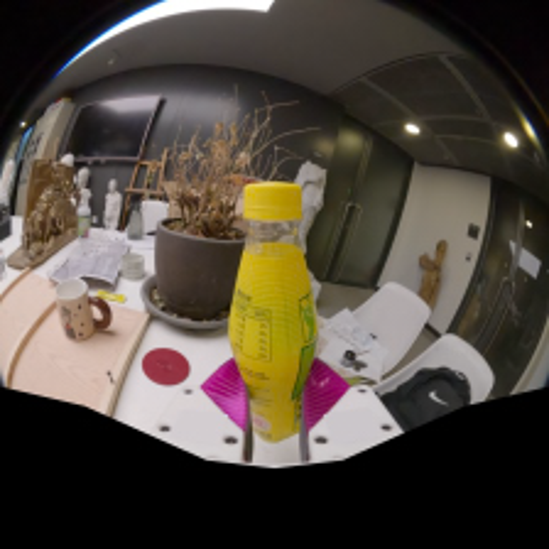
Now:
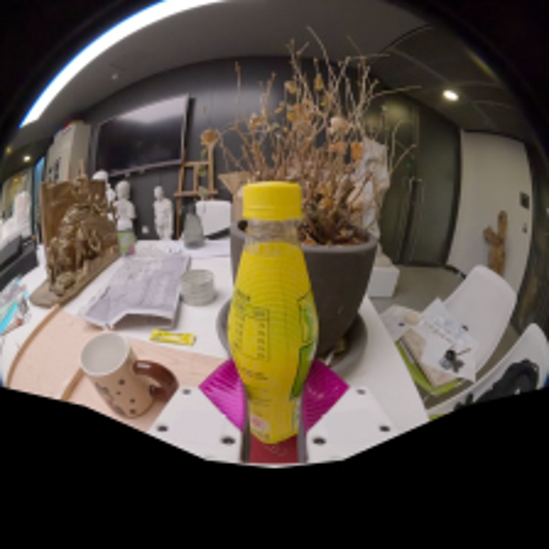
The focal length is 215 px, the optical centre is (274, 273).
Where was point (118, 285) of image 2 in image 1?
[75, 259]
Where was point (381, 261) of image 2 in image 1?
hidden
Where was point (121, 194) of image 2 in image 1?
[80, 181]
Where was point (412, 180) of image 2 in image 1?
[350, 204]
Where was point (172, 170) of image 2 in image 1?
[128, 166]
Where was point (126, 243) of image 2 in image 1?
[82, 227]
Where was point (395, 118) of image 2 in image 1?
[348, 145]
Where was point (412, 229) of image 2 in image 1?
[343, 250]
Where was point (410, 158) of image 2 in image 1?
[353, 184]
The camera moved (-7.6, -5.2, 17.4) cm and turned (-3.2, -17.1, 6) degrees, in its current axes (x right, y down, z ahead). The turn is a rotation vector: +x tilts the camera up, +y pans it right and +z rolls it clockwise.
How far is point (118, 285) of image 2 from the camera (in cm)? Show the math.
Same point in image 1: (75, 259)
Lens distortion: too large to triangulate
Estimated depth ≈ 49.9 cm
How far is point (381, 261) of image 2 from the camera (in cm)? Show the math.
Same point in image 1: hidden, so can't triangulate
Estimated depth ≈ 195.1 cm
